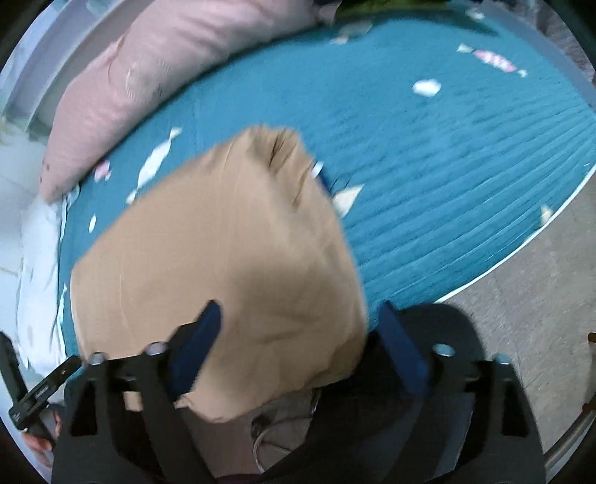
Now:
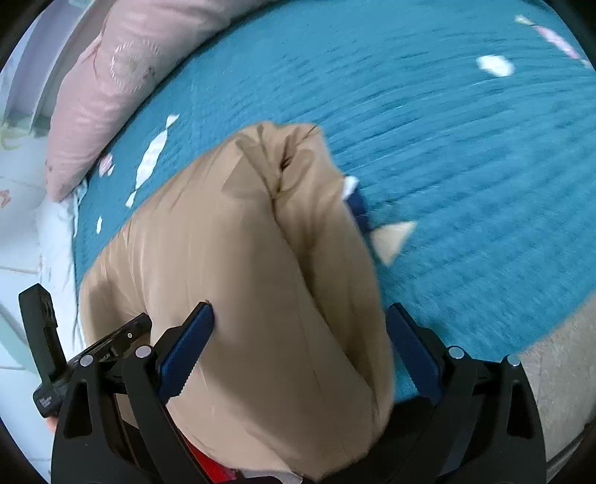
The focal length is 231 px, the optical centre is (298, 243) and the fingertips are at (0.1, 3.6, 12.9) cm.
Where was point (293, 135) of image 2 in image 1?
[281, 134]
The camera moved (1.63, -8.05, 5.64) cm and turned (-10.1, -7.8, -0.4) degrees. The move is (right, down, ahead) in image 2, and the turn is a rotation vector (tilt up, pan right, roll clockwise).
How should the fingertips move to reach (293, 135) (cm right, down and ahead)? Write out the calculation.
In image 1: (281, 134)
Lens distortion: too large to triangulate
Depth ≈ 14.0 cm
Right of the camera ≈ -0.3 cm
Down from the camera ≈ -7.1 cm
From the fingertips = (right, down, depth) - fingertips = (-0.3, -7.1, 14.0) - (0.1, 3.6, 12.9) = (-0.4, -10.7, 1.1) cm
Would the fingertips close on that exact spot? no
